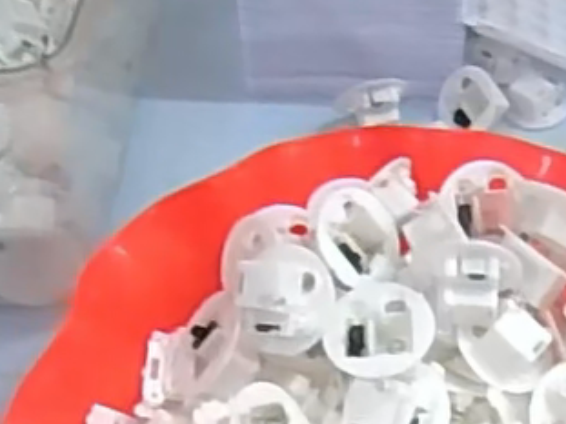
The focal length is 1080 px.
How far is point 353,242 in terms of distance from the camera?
0.340 m

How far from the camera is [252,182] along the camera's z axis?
374mm

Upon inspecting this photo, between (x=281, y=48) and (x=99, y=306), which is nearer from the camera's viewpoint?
(x=99, y=306)

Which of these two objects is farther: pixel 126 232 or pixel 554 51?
pixel 554 51

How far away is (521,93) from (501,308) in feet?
0.572

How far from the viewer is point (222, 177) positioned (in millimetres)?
373

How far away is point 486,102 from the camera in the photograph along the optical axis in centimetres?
46.4

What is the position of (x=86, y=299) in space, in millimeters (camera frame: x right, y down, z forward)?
(-61, 27, 344)

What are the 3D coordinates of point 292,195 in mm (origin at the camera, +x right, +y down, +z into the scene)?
(3, -6, 374)

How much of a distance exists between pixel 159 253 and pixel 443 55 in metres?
0.177

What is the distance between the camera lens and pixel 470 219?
361 millimetres

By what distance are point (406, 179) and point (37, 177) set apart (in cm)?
13.5

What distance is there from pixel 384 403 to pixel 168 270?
8.8 centimetres

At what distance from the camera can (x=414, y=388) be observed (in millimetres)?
320

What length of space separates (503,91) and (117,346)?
0.215 metres

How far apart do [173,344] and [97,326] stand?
0.081ft

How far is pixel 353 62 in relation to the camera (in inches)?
18.78

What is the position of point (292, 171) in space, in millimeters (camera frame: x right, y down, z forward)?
(3, -14, 376)

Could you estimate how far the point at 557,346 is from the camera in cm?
33.4

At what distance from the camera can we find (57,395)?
1.082 ft
